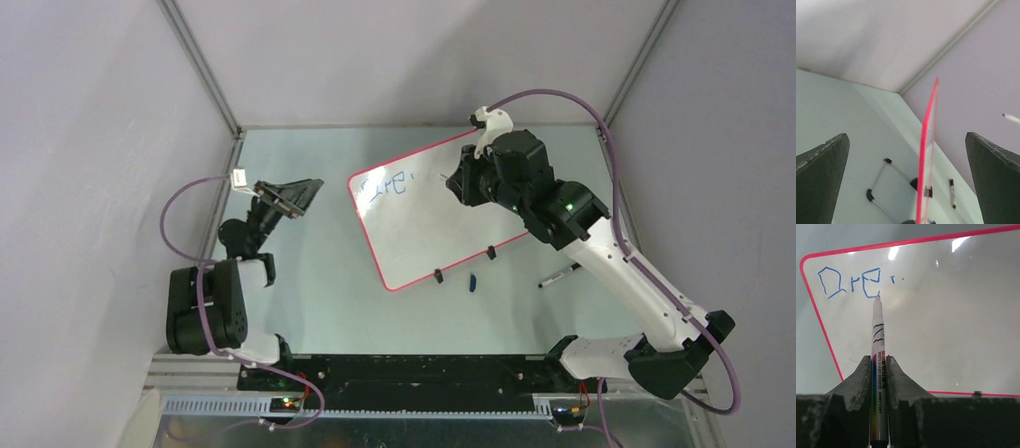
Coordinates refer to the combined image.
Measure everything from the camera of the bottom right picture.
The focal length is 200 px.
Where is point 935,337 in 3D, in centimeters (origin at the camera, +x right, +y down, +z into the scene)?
(4.5, 0.2, 35.0)

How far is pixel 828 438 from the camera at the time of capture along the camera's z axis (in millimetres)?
40

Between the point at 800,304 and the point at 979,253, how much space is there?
0.49m

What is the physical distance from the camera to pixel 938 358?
1.235 ft

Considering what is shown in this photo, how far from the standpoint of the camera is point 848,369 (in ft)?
1.38

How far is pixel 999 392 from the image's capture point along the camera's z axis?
0.41m

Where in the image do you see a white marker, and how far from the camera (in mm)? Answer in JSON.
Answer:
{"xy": [878, 331], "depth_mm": 157}

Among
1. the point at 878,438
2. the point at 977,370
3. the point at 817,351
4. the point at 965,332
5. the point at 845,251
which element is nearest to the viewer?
the point at 878,438

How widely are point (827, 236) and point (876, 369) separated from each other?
0.61m

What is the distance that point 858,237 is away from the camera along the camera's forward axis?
0.57 m

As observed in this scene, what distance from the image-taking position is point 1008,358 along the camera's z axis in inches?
14.16

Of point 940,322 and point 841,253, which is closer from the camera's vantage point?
point 841,253

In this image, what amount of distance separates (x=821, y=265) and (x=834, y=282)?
1.19 inches

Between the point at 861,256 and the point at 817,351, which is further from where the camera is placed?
the point at 817,351

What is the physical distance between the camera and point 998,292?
29.6 centimetres

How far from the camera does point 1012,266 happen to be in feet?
0.90

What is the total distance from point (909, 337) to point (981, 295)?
0.13 meters

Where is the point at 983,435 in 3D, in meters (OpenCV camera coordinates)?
(0.011, 0.015, 0.032)
